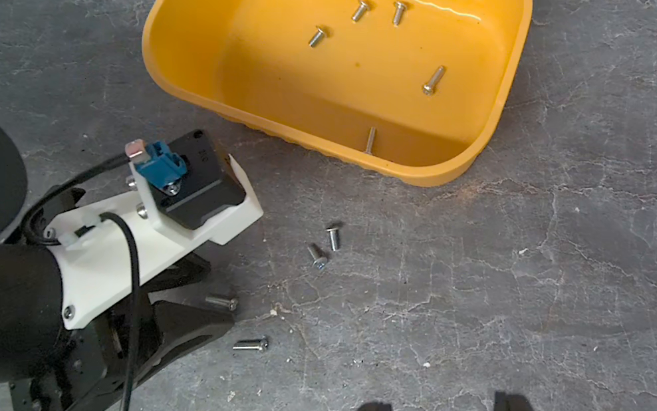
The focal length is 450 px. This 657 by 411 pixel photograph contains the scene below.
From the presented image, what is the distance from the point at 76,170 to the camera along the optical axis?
1.337 ft

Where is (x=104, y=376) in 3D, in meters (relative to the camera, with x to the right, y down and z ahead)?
(-0.093, 0.070, 0.233)

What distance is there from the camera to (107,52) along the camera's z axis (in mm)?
431

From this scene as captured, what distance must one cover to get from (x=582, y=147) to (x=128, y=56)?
377mm

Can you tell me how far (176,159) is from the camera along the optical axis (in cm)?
22.5

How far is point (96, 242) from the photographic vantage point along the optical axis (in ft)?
0.788

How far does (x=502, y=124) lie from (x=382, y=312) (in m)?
0.154

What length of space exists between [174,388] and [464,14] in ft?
1.074

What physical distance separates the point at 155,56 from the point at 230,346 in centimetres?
18.8

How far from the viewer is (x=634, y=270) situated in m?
0.262

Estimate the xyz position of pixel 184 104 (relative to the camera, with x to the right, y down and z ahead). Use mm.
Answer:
(-108, -77, 396)

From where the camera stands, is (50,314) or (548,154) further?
(548,154)

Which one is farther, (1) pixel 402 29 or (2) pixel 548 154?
(1) pixel 402 29

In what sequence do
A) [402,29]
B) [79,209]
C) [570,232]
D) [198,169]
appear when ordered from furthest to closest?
[402,29] → [570,232] → [79,209] → [198,169]

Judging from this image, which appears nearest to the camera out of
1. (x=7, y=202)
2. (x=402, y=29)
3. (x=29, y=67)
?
(x=7, y=202)

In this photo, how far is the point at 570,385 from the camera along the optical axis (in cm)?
26.1

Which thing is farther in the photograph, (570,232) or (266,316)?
(266,316)

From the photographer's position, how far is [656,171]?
270 millimetres

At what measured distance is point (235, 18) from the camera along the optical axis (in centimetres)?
39.7

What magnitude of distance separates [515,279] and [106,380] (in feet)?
0.748

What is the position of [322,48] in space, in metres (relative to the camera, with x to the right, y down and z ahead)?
(-0.001, -0.119, 0.370)

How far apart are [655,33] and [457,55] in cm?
15.7

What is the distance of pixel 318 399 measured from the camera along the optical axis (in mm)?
309
